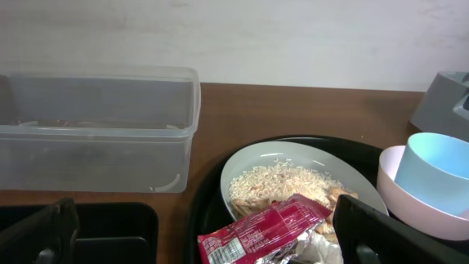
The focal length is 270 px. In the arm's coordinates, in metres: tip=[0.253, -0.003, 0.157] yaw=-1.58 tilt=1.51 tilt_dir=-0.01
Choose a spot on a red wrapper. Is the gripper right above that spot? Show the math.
Red wrapper: pixel (257, 239)
Where the gripper would land: below the image
Offset right in the image ~ 0.053 m
Offset up in the image ~ 0.086 m
Image right, in the arm's axes = (cos(yaw), sin(yaw)) = (cos(-1.58), sin(-1.58)) = (-0.009, -1.000)
Image up, in the arm's axes = (-sin(yaw), cos(yaw)) = (1.000, -0.009)
Move = offset right * image right + offset up * image up = 0.053 * (-0.009, -1.000) + 0.086 * (1.000, -0.009) = (0.086, -0.054) m
New position = tip + move = (0.253, -0.003) + (0.086, -0.054) = (0.339, -0.057) m
Distance to move = sqrt(0.086**2 + (-0.054)**2) = 0.102 m
Lined up (within 0.02 m)? 0.102 >= 0.02, so no
